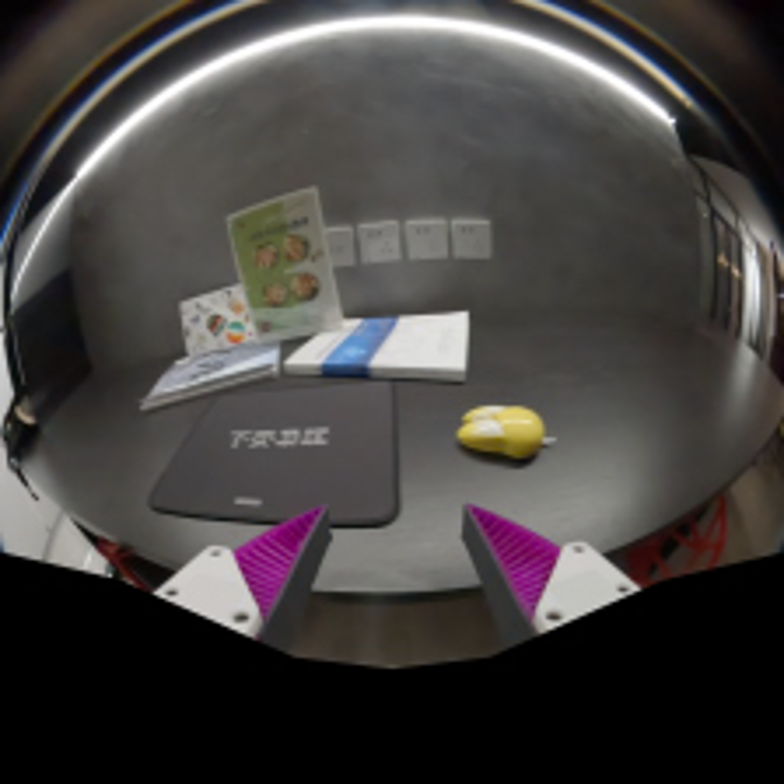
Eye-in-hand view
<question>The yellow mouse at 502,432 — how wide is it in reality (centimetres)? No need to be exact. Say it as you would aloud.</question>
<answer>five centimetres</answer>
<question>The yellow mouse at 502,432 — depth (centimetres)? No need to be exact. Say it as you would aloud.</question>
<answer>twenty-nine centimetres</answer>
